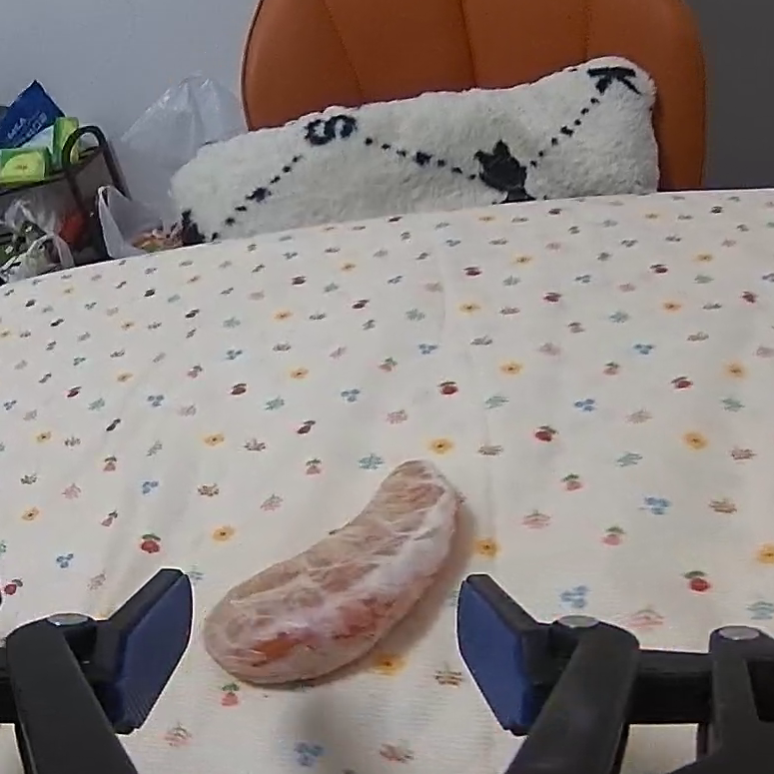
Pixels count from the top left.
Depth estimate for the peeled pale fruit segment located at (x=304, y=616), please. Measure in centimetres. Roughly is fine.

19 cm

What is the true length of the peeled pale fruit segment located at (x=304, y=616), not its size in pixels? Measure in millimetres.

80 mm

